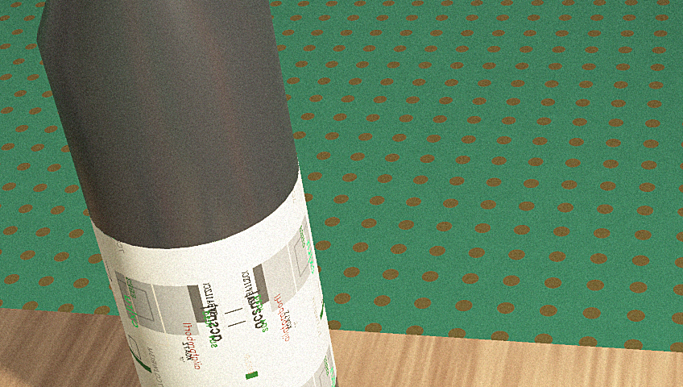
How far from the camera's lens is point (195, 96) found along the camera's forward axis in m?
0.461

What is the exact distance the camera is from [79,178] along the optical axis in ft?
1.666

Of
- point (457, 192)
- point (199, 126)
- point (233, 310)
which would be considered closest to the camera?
point (199, 126)

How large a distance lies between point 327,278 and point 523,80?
0.553 metres

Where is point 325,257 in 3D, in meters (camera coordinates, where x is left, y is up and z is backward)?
(0.022, -0.089, -1.795)

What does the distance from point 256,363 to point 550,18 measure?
180.2 centimetres

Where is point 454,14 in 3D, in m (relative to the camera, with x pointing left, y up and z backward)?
(-0.201, 0.317, -2.308)

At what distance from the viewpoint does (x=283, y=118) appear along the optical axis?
504 millimetres

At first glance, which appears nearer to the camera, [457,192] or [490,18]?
[457,192]

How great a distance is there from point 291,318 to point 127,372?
170 millimetres

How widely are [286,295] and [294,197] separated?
0.042 meters

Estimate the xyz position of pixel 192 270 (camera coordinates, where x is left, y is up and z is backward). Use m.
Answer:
(0.058, -0.030, -0.503)

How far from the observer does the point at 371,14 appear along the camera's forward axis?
7.704 feet

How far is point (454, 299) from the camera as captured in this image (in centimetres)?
168.8

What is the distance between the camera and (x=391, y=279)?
1.738m

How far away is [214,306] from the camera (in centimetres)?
51.5

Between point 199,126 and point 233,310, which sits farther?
point 233,310

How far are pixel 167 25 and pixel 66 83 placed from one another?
4.6cm

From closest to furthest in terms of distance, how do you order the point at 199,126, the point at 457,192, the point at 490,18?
the point at 199,126, the point at 457,192, the point at 490,18

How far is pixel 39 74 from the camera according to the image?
2.330 m

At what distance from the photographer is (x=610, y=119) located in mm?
1976

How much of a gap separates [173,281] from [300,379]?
0.082m
